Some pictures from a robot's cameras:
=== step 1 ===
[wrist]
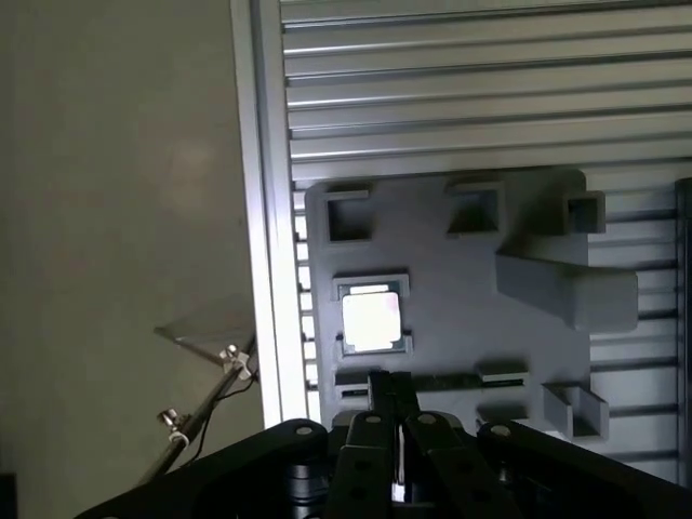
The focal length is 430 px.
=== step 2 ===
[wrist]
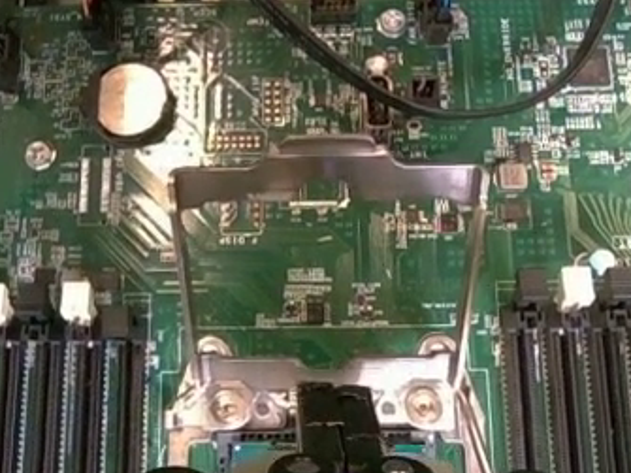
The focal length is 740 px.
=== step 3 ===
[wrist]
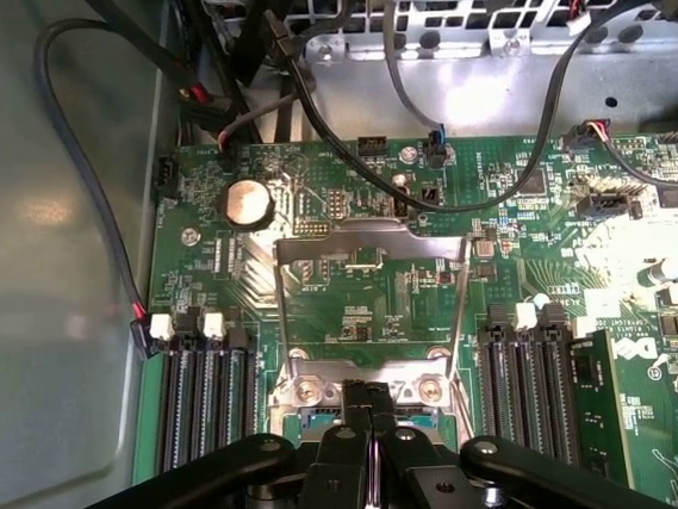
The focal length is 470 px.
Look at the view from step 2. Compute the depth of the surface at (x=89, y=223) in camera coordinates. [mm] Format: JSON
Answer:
{"estimate_mm": 190}
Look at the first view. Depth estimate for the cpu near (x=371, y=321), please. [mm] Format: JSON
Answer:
{"estimate_mm": 312}
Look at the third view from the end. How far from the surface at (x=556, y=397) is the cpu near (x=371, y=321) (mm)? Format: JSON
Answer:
{"estimate_mm": 147}
